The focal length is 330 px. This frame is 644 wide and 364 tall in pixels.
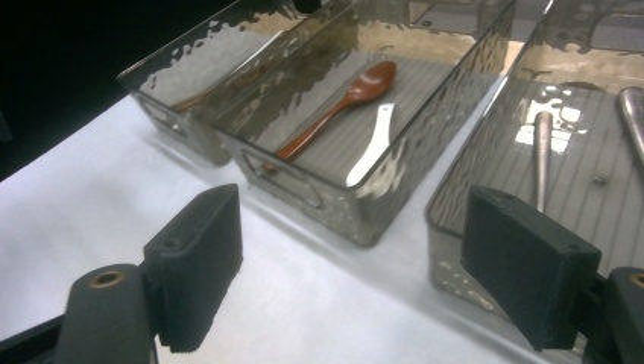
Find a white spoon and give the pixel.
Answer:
(372, 152)

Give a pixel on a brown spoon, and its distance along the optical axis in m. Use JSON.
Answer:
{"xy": [342, 103], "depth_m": 0.346}

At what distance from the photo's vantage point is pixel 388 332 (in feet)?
0.69

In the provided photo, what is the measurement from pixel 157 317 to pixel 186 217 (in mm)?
22

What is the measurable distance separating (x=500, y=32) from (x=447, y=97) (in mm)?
101

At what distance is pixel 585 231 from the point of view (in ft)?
0.72

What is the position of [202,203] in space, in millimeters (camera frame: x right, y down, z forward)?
(-30, 5, 83)

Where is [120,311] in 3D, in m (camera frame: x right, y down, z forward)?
(-0.033, 0.021, 0.053)

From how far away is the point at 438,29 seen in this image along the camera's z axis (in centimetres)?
36.4

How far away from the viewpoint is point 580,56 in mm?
297

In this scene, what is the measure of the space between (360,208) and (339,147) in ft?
0.41

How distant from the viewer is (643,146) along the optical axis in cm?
24.3

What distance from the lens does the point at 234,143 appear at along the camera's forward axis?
26.2 centimetres

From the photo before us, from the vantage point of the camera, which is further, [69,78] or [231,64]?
[69,78]

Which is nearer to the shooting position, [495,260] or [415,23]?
[495,260]

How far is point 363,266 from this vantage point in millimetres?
243

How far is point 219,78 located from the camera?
0.47 metres

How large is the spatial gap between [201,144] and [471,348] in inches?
11.25

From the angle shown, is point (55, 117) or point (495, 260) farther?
point (55, 117)
